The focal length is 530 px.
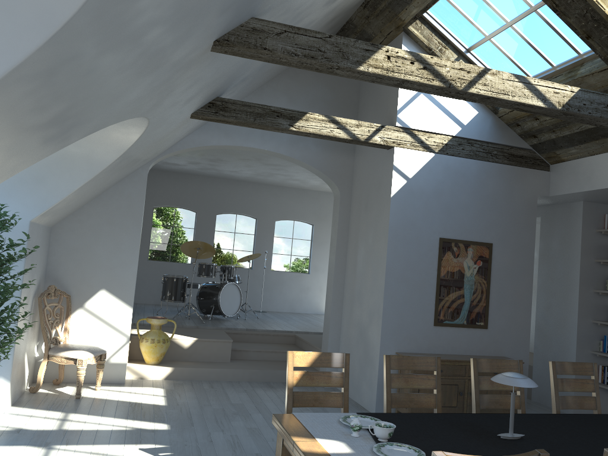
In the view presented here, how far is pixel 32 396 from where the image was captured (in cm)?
555

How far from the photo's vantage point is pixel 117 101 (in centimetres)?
346

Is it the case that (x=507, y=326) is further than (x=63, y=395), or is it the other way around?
(x=507, y=326)

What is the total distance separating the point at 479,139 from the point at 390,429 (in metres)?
4.71

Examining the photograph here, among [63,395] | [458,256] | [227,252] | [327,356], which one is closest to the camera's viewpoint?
[327,356]

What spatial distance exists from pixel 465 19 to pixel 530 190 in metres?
2.28

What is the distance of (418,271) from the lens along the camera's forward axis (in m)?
6.19

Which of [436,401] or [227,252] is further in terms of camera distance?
[227,252]

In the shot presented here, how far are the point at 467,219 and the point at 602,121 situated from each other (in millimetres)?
2062

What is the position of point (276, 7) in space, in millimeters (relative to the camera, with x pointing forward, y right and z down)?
(3927, -201, -1645)

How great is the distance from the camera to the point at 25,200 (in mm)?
5114

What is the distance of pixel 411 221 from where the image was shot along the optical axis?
6189 millimetres

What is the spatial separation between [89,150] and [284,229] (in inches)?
302

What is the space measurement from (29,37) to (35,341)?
15.9 feet

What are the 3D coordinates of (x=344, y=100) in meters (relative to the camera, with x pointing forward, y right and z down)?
(7.39, 0.56, -1.80)

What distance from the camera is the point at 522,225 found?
6.63 meters

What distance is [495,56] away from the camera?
6.16m

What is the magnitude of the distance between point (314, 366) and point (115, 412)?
2580mm

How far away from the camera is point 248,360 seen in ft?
25.4

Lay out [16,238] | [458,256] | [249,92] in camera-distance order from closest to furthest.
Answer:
[16,238], [458,256], [249,92]

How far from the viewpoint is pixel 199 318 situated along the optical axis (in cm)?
951

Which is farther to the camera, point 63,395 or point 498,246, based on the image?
point 498,246

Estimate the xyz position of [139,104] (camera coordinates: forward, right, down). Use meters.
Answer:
(3.87, -1.21, -0.91)
